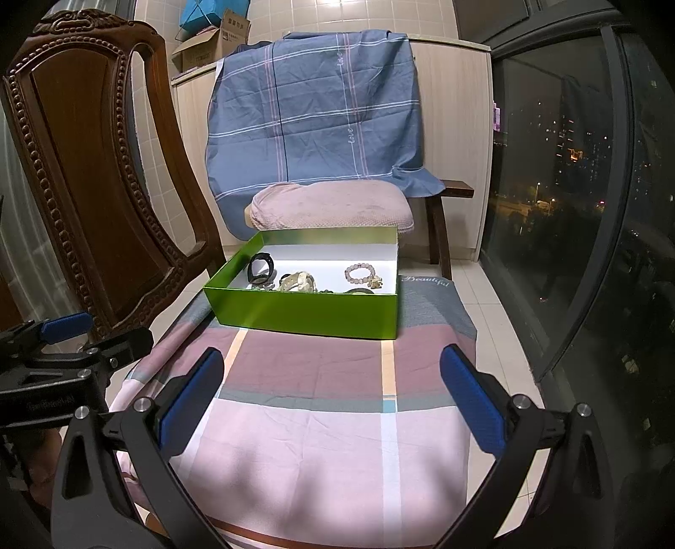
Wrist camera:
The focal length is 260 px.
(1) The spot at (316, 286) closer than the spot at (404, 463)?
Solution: No
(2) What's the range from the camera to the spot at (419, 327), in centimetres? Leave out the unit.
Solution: 32.8
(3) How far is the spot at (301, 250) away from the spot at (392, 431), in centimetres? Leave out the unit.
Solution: 37.5
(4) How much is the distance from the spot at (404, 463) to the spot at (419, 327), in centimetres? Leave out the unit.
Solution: 18.3
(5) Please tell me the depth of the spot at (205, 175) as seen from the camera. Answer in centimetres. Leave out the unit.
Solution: 120.5
